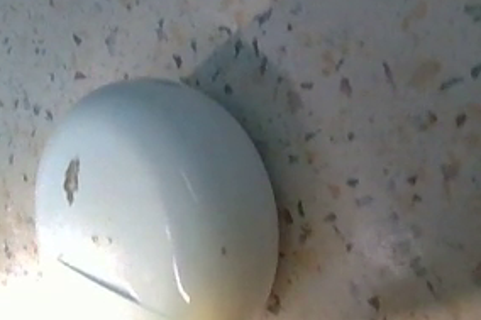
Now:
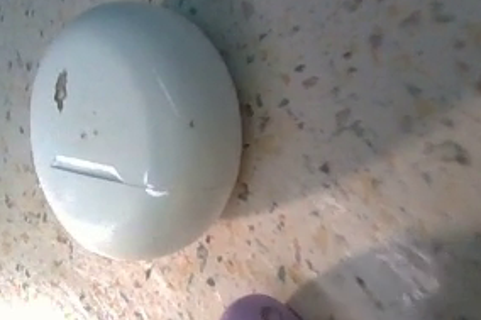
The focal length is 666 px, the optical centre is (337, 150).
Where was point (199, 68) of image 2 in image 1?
[235, 178]
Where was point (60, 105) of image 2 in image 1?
[70, 197]
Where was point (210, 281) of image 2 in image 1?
out of view
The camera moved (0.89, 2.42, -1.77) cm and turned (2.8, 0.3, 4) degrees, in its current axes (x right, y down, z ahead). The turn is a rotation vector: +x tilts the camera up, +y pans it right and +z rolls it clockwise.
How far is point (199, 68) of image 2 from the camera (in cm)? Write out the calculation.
Match in image 1: (235, 178)
Lens distortion: small
Corrected for the turn = (235, 178) rotated by (-2.8, -0.3, -4) degrees = (234, 218)
Parallax in y = 218 - 68 = 150 px
Pixels from centre = 218 - 150 = 68 px
Depth = (focal length * move down - pixels from centre * move ahead) / parallax = (666 * 2.42 - 68 * (-1.77)) / 150 = (1611.72 - (-120.36)) / 150 = 1732.08 / 150 = 11.5 cm
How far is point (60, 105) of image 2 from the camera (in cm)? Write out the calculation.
Match in image 1: (70, 197)
Lens distortion: small
Corrected for the turn = (70, 197) rotated by (-2.8, -0.3, -4) degrees = (70, 249)
Parallax in y = 249 - 105 = 144 px
Pixels from centre = 249 - 150 = 99 px
Depth = (focal length * move down - pixels from centre * move ahead) / parallax = (666 * 2.42 - 99 * (-1.77)) / 144 = (1611.72 - (-175.23)) / 144 = 1786.95 / 144 = 12.4 cm
